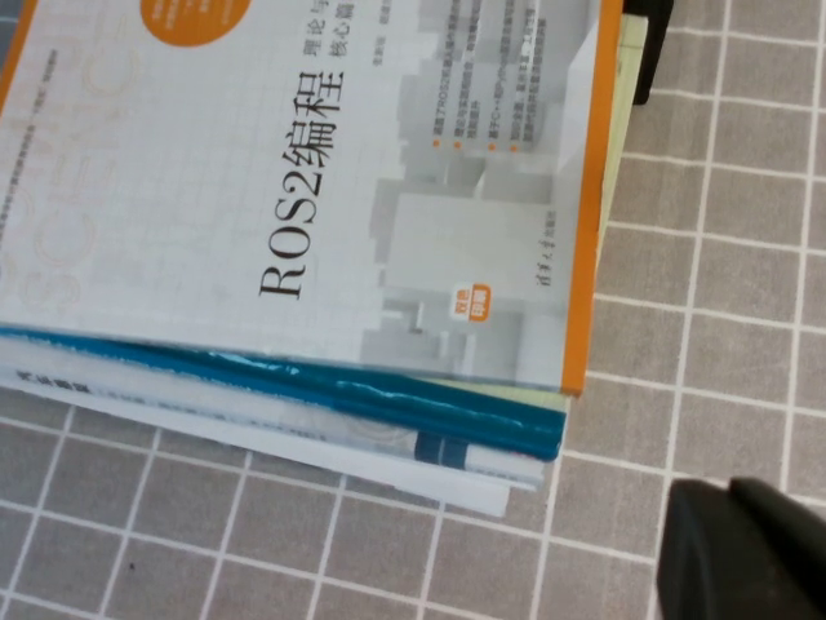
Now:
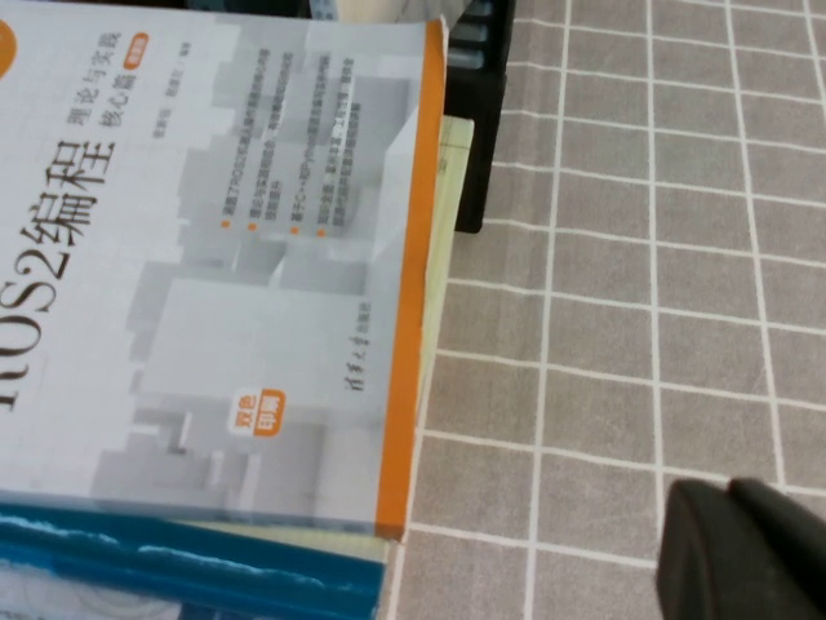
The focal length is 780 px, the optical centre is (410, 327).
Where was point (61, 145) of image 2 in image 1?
[302, 76]
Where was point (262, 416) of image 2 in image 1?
[474, 306]
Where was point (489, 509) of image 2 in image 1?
[644, 359]
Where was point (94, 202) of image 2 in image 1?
[334, 128]
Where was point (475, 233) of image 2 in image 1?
[642, 104]
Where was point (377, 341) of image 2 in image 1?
[561, 244]
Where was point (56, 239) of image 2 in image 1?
[309, 162]
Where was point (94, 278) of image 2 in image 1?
[342, 194]
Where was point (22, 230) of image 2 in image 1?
[283, 154]
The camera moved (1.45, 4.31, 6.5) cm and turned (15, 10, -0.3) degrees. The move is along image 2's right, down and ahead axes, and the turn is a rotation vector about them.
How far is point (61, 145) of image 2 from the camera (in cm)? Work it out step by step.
Same point in image 1: (302, 76)
Lens distortion: small
Corrected for the turn = (302, 76) rotated by (-15, -10, 0.3) degrees = (167, 282)
Parallax in y = 282 - 145 = 137 px
Pixels from centre = 282 - 327 = -45 px
Depth = (focal length × move down - pixels from centre × move ahead) / parallax = (780 × 4.31 - (-45) × 6.5) / 137 = (3361.8 - (-292.5)) / 137 = 3654.3 / 137 = 26.7 cm
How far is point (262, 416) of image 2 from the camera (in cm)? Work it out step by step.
Same point in image 1: (474, 306)
Lens distortion: small
Corrected for the turn = (474, 306) rotated by (-15, -10, 0.3) degrees = (336, 514)
Parallax in y = 514 - 416 = 98 px
Pixels from centre = 514 - 327 = 187 px
Depth = (focal length × move down - pixels from centre × move ahead) / parallax = (780 × 4.31 - 187 × 6.5) / 98 = (3361.8 - 1215.5) / 98 = 2146.3 / 98 = 21.9 cm
